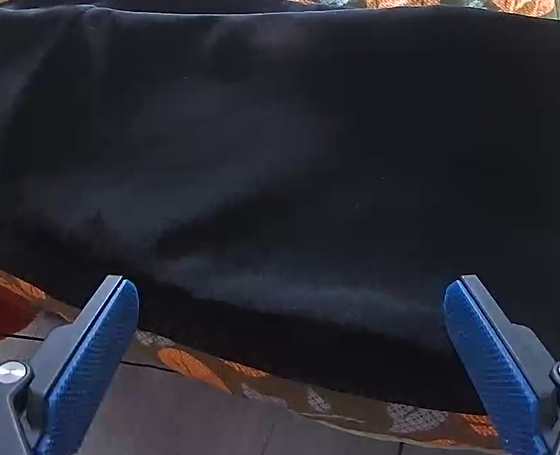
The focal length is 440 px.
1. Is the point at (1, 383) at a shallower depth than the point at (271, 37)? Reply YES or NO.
YES
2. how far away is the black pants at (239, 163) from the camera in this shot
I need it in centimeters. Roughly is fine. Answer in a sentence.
I'd say 18 centimeters.
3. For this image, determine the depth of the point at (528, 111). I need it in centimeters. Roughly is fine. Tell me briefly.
15 centimeters.
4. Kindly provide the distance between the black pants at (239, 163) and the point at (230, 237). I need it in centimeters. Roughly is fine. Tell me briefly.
~3 centimeters
